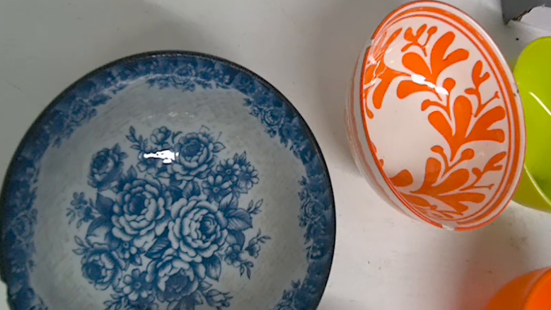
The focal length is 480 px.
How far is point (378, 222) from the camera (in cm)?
28.3
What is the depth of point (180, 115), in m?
0.21
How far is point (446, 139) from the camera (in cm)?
29.5
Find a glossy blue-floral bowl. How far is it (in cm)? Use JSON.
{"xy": [166, 231], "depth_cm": 21.3}
